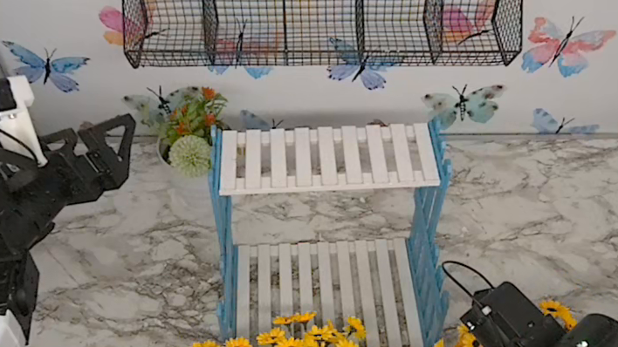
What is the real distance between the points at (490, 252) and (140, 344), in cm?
57.0
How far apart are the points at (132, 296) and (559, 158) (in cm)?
79.1
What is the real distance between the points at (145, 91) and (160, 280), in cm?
36.7
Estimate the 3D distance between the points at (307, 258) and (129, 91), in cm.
46.2
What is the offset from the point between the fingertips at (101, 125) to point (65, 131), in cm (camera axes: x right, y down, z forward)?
-4.5, 0.4, 1.3
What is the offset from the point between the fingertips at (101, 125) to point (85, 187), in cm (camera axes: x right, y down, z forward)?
1.0, 7.0, -8.3
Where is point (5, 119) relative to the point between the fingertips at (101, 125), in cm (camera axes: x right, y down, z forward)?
-6.2, 0.6, -10.0
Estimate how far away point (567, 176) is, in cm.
118.5
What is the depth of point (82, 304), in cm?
100.9
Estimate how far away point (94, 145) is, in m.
0.648
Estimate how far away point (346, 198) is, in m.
1.149
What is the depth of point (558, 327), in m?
0.635
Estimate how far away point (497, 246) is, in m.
1.085
